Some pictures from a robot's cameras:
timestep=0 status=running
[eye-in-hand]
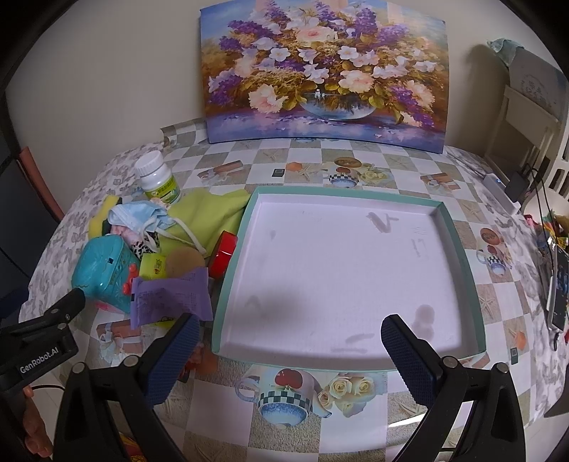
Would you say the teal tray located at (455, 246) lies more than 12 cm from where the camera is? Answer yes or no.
Yes

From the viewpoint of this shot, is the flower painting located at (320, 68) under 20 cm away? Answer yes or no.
No

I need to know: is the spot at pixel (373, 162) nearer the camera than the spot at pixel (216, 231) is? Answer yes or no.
No

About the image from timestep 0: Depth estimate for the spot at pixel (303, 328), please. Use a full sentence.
Measured from the camera, the spot at pixel (303, 328) is 22 cm away.

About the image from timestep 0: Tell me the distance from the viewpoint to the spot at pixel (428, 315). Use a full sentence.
The depth of the spot at pixel (428, 315) is 21 cm.

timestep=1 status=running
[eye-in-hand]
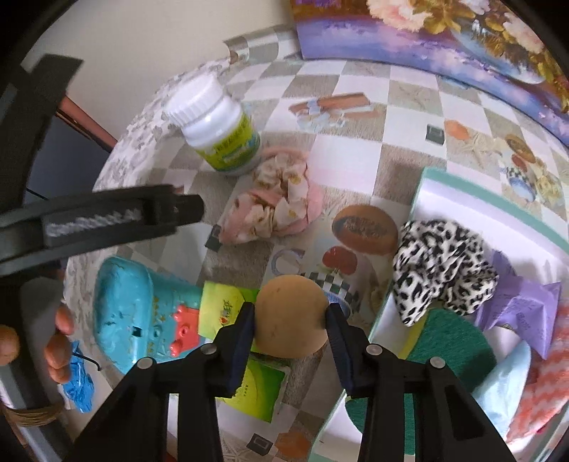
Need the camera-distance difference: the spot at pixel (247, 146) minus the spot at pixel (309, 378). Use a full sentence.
Along the optical axis, the spot at pixel (247, 146) is offset behind the spot at pixel (309, 378) by 4 cm.

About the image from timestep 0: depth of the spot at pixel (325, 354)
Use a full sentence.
Looking through the camera, the spot at pixel (325, 354) is about 20 cm away.

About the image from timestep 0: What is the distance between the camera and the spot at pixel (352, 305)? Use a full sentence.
Along the camera's viewing axis, the spot at pixel (352, 305) is 23 cm out.

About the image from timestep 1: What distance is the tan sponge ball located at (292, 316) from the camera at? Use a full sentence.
The tan sponge ball located at (292, 316) is at a depth of 11 cm.

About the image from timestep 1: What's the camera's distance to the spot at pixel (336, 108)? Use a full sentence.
The range from the camera to the spot at pixel (336, 108) is 20 cm.

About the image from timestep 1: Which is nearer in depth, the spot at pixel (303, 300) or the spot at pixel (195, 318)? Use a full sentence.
Of the spot at pixel (303, 300) and the spot at pixel (195, 318), the shallower in depth is the spot at pixel (303, 300).

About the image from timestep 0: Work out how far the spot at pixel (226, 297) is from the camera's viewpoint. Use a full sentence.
The spot at pixel (226, 297) lies at roughly 22 cm from the camera.

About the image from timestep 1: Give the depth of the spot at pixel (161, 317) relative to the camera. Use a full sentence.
From where the picture was taken, the spot at pixel (161, 317) is about 12 cm away.

